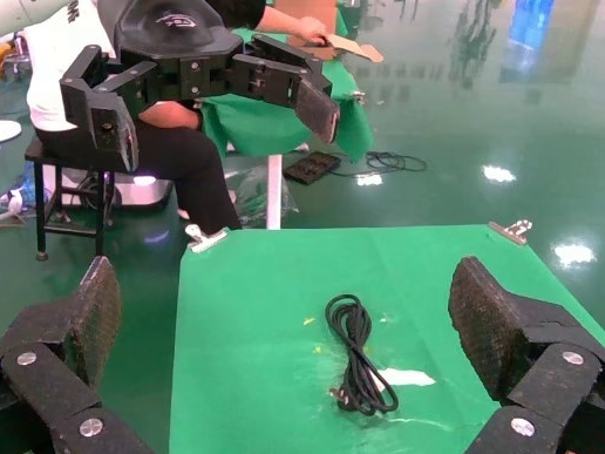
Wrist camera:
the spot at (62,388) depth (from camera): 3 in
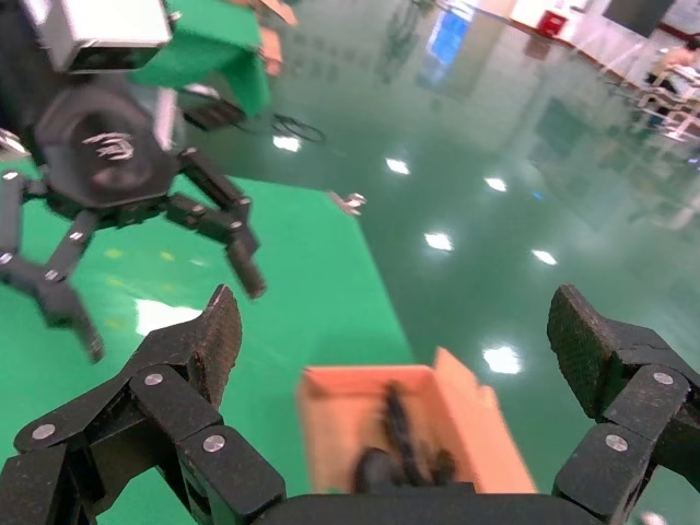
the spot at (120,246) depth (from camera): 25 in
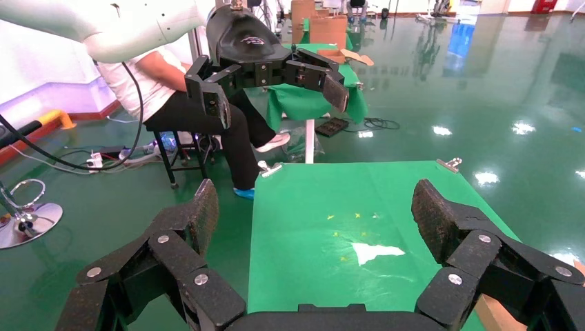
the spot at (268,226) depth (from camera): 27 in
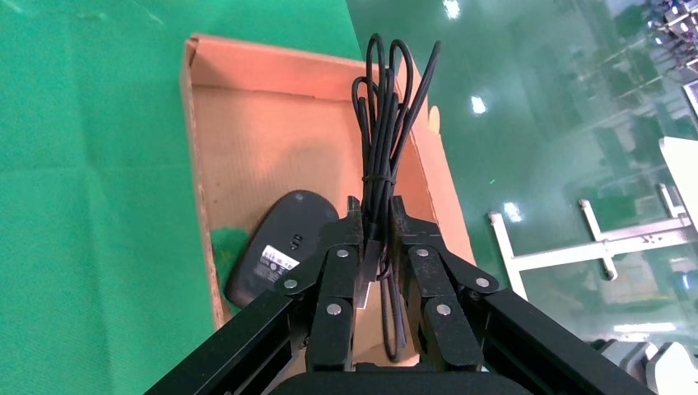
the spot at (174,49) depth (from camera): 12 in
